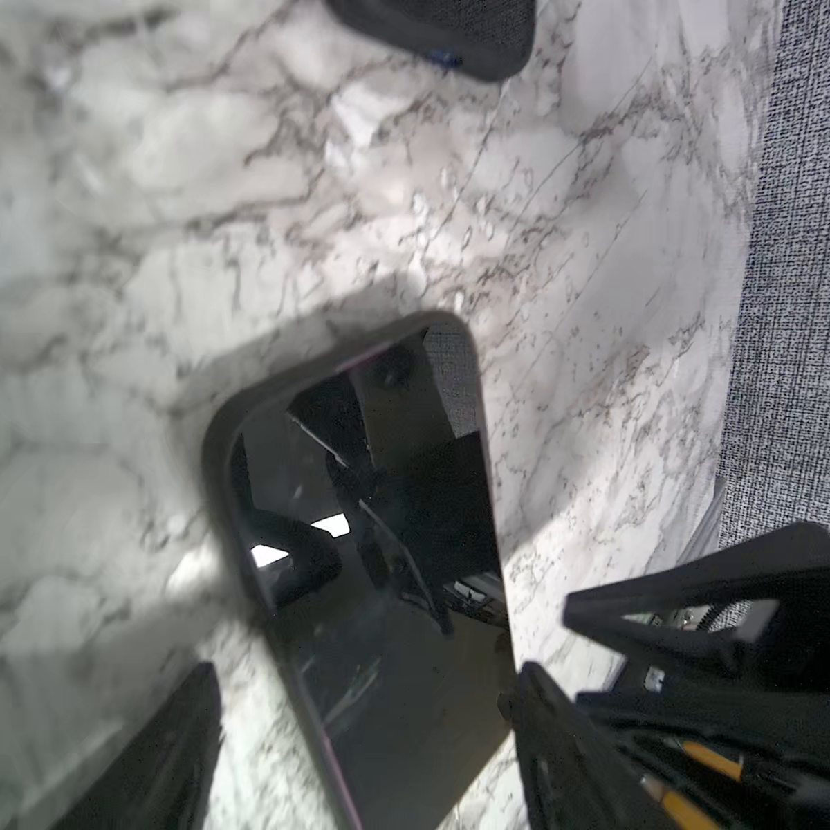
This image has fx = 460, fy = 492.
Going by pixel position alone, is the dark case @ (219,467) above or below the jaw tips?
In the image, the dark case @ (219,467) is above the jaw tips.
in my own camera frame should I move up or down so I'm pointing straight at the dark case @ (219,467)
Go up.
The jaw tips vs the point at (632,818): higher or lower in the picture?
The jaw tips are higher in the picture.
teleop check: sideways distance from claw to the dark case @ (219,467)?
About 2.4cm left.
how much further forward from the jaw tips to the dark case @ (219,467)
About 1.0cm along the axis.
